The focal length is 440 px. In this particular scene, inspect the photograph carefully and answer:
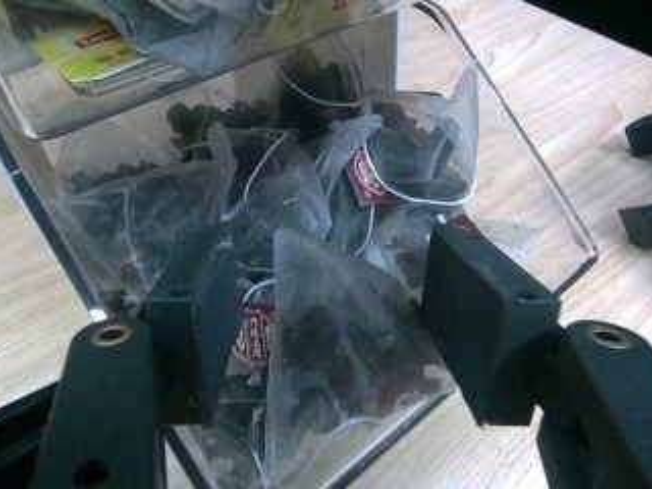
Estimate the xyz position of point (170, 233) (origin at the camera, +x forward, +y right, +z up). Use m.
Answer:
(0.095, -0.034, 0.002)

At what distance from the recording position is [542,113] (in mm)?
321

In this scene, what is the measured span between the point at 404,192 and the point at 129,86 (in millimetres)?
73

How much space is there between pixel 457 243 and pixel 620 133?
11.23 inches

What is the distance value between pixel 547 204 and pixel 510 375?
213 mm

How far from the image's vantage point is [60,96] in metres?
0.075

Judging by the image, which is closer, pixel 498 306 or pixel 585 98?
pixel 498 306

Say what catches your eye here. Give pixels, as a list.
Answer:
- clear bin (532,192)
- pyramid tea bag (339,345)

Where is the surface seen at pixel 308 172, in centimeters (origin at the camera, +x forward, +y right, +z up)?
(11.0, -0.5, 1.8)

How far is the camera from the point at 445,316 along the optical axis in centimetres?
9.5

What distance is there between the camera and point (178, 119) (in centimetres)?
14.3

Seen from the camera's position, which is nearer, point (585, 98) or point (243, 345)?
point (243, 345)

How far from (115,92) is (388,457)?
0.155 meters

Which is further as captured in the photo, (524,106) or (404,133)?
(524,106)

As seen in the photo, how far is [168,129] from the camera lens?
0.465ft

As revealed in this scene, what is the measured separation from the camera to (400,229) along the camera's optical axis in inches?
4.59

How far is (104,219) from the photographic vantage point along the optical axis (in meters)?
0.110

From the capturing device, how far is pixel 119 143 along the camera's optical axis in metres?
0.136
